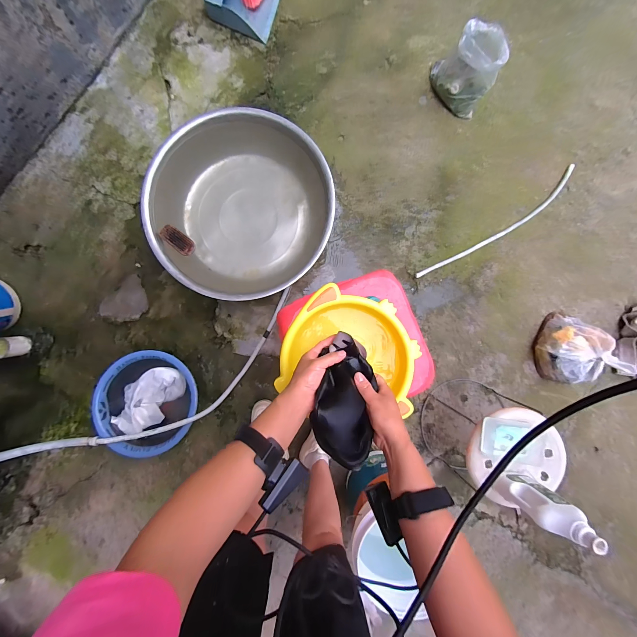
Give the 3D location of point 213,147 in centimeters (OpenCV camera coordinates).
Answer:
(-38.7, -63.3, 99.8)

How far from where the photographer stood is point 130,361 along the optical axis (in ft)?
3.25

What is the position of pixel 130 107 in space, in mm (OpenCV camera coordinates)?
(-743, -833, 1065)

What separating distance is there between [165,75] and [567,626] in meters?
2.71

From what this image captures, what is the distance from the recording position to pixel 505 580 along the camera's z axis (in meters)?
1.05

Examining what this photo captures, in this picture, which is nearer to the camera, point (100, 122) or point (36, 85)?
point (36, 85)

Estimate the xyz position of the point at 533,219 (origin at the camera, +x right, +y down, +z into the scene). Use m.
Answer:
(0.891, -0.411, 1.118)

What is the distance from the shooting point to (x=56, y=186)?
1.03 m

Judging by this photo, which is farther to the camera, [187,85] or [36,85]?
[187,85]

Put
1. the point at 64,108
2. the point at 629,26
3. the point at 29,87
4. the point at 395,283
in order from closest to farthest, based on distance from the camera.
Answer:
the point at 395,283 < the point at 29,87 < the point at 64,108 < the point at 629,26

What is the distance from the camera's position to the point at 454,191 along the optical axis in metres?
1.12

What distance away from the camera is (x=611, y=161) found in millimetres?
1133

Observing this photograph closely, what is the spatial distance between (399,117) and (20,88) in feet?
4.34

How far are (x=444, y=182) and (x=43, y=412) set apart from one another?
187.3 cm

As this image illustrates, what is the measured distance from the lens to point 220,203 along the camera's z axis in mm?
1044

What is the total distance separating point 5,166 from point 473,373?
190.8 centimetres

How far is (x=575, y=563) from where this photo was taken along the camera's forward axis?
1.10 m

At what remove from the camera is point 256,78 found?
1100mm

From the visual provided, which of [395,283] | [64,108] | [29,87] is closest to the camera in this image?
[395,283]

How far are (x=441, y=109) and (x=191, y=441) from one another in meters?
1.70

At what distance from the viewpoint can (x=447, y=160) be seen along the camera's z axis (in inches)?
44.59

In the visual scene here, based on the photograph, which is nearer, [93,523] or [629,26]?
[93,523]

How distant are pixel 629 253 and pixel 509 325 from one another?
0.62 m
